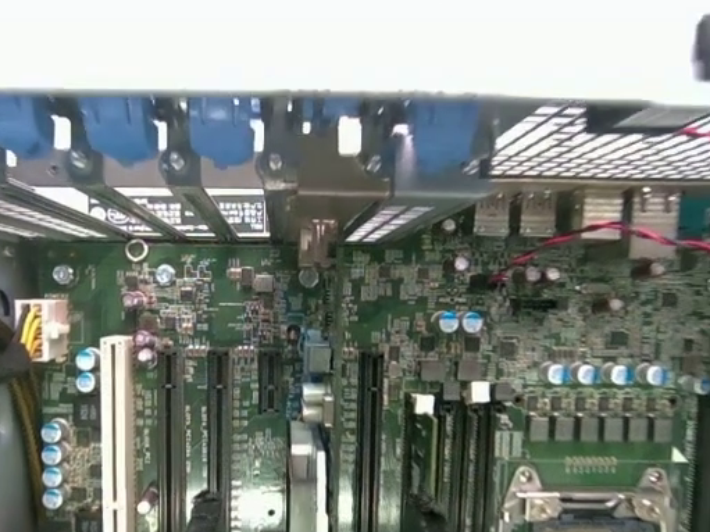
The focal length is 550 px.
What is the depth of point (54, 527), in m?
0.220
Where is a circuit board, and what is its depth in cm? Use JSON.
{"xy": [546, 464], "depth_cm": 22.9}
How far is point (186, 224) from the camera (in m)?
0.180
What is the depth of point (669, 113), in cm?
8.3
